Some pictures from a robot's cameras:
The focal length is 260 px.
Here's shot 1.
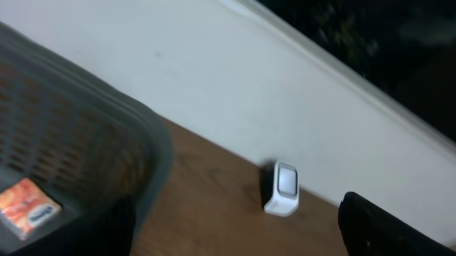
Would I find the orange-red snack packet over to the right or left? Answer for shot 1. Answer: left
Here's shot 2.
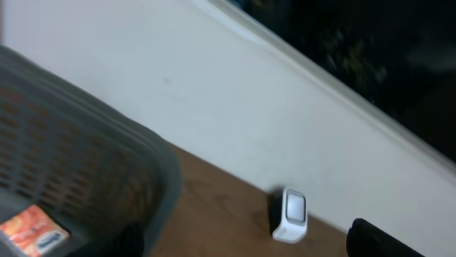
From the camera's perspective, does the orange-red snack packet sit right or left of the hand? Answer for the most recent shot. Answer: left
